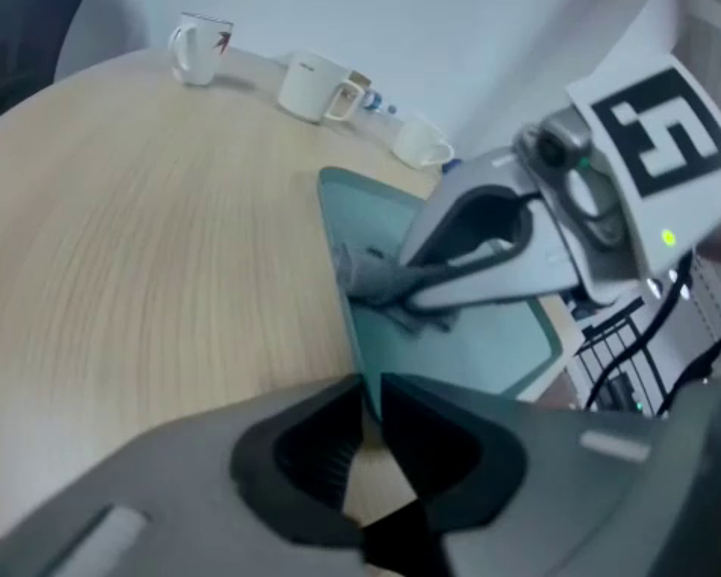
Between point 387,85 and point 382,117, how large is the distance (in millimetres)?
210

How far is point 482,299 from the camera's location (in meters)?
0.117

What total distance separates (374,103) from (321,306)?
2.501 ft

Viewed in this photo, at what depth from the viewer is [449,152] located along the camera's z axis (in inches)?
14.39

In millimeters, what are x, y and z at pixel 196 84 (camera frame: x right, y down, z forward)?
(-232, -280, 200)

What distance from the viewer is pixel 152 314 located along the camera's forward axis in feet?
0.264

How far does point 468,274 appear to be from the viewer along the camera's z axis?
0.393ft

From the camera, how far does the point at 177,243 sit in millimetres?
103

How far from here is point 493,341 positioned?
0.205m

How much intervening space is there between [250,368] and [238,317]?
0.085ft

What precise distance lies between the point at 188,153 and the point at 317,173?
124 millimetres

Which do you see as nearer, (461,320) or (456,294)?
(456,294)

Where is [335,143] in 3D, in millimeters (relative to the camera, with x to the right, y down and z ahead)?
(-37, -214, 294)

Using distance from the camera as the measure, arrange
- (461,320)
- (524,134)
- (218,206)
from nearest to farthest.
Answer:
(524,134), (218,206), (461,320)

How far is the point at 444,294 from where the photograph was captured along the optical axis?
5.01 inches

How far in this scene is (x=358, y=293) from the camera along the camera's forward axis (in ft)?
0.428

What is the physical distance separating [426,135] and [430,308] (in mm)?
373

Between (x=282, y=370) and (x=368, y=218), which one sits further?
(x=368, y=218)

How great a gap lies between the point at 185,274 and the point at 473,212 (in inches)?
6.74

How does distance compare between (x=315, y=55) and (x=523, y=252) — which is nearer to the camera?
(x=523, y=252)

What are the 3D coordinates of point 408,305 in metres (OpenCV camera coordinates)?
(0.031, 0.011, 0.144)

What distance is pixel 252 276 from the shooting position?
0.391 ft

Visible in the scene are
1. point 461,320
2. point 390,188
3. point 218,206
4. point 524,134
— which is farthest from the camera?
point 390,188
